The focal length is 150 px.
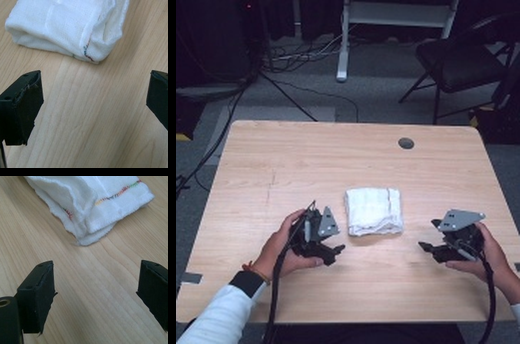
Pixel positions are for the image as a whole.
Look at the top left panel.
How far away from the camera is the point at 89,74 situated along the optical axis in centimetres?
16.2

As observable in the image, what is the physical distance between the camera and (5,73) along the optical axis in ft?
0.613

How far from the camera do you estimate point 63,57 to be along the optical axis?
17.7cm

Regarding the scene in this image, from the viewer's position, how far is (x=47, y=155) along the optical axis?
0.141 m

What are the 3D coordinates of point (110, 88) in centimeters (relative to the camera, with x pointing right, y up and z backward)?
(2.6, -0.5, -15.2)

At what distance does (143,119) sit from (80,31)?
104mm

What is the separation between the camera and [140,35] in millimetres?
167

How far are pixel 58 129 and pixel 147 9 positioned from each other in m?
0.168

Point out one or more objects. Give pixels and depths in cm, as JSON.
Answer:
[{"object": "cloth", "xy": [71, 26], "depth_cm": 15.8}]

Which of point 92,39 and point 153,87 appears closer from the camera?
point 153,87

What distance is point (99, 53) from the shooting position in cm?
15.4

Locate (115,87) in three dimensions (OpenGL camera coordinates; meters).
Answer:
(0.032, -0.004, -0.151)

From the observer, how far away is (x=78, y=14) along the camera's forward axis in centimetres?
16.1

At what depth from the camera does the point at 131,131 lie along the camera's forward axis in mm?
133

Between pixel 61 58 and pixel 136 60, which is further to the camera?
pixel 61 58

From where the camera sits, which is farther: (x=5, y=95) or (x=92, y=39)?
(x=92, y=39)

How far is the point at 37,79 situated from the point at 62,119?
6.7cm

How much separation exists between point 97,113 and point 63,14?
108 millimetres
